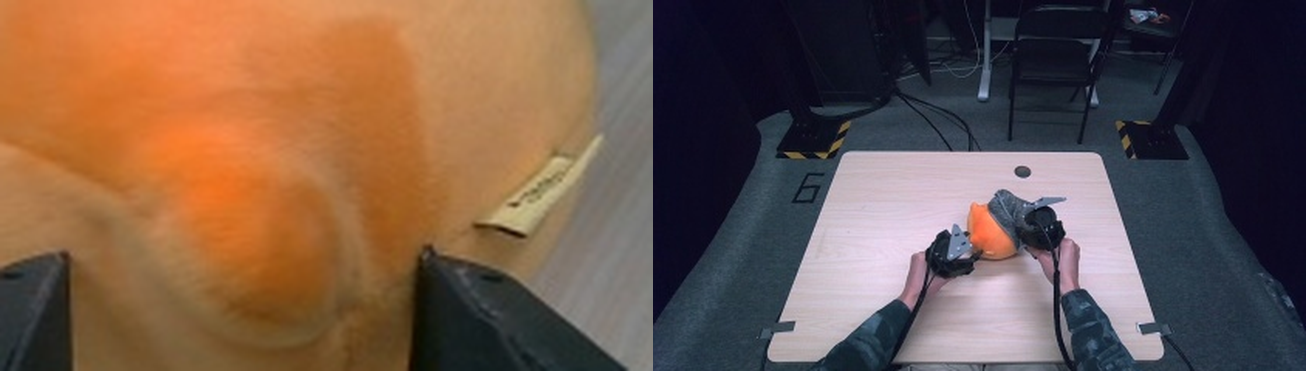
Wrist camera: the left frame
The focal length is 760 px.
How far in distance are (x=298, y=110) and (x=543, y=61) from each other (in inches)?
1.90

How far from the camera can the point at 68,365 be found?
9.7 centimetres

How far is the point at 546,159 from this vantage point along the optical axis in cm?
12.4

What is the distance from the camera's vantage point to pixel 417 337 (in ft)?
0.344

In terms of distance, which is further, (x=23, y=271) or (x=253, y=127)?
(x=253, y=127)

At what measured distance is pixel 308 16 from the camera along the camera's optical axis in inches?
4.63

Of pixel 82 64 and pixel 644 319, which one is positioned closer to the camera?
pixel 82 64

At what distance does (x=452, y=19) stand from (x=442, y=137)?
0.019m

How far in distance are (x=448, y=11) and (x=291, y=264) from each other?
0.049 m

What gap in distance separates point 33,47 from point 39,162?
17mm

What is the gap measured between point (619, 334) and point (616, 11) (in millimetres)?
105

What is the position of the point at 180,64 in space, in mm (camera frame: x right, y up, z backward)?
(-22, 18, -113)

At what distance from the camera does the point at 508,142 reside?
0.399ft

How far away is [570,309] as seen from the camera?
16.8 cm

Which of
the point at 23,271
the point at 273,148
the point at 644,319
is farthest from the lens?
the point at 644,319

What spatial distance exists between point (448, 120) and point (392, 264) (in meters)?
0.032

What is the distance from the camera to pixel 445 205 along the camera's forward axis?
109mm

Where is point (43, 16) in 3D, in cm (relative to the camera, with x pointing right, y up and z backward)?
(-4.3, 2.6, -11.3)

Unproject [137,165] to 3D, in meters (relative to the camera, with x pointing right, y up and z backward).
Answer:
(-0.028, 0.003, -0.110)

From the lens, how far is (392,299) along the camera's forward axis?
0.348 feet

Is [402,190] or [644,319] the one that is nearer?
[402,190]

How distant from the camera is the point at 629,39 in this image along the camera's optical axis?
0.735 ft

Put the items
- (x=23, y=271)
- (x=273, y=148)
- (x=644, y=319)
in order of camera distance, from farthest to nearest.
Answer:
(x=644, y=319) → (x=273, y=148) → (x=23, y=271)
